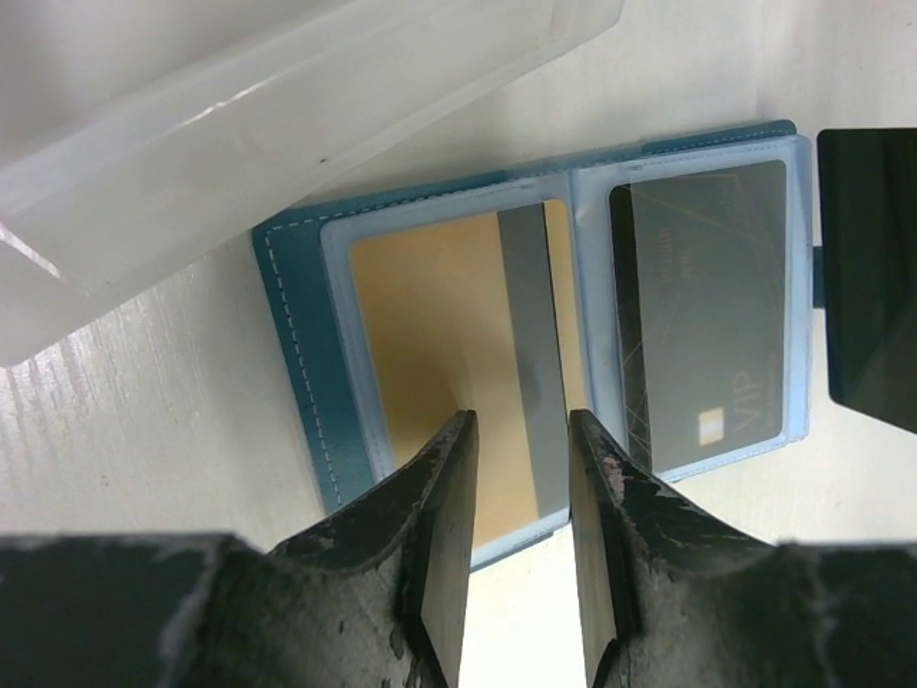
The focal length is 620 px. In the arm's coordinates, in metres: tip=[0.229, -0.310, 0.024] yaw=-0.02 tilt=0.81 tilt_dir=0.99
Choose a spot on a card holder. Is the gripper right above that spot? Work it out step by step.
Card holder: at (539, 290)
Spot straight below the gripper: (505, 413)
Gap right in the picture ≈ 0.008 m
Gap up in the picture ≈ 0.031 m
Picture right, in the arm's axes = (cos(yaw), sin(yaw)) = (cos(-0.02), sin(-0.02)) = (1.000, -0.020)
Picture up, in the arm's axes = (-sin(yaw), cos(yaw)) = (0.020, 1.000)
Move = gap right × picture right + gap up × picture up = 0.008 × (1.000, -0.020) + 0.031 × (0.020, 1.000) = (0.009, 0.031) m
Goal = tip + move = (0.229, -0.310) + (0.009, 0.031) = (0.238, -0.279) m
Length of the move = √(0.009² + 0.031²) = 0.032 m
Lined up (within 0.02 m)? 0.032 ≥ 0.02, so no
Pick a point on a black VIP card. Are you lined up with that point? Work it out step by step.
Black VIP card: at (699, 222)
Spot straight below the gripper: (505, 413)
Gap right in the picture ≈ 0.056 m
Gap up in the picture ≈ 0.047 m
Picture right, in the arm's axes = (cos(yaw), sin(yaw)) = (cos(-0.02), sin(-0.02)) = (1.000, -0.020)
Picture up, in the arm's axes = (-sin(yaw), cos(yaw)) = (0.020, 1.000)
Move = gap right × picture right + gap up × picture up = 0.056 × (1.000, -0.020) + 0.047 × (0.020, 1.000) = (0.057, 0.046) m
Goal = tip + move = (0.229, -0.310) + (0.057, 0.046) = (0.286, -0.264) m
Length of the move = √(0.057² + 0.046²) = 0.073 m
Lined up (within 0.02 m)? 0.073 ≥ 0.02, so no
